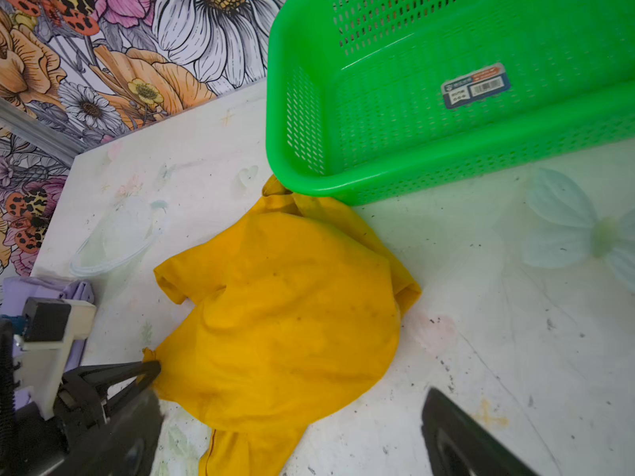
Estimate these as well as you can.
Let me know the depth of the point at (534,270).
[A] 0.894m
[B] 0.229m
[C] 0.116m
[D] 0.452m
[B]
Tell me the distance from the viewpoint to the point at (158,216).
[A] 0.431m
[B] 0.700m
[A]
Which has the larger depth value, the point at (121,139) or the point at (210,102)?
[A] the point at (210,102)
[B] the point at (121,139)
[B]
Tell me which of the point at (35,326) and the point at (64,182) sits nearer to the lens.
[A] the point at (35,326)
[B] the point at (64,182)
[A]
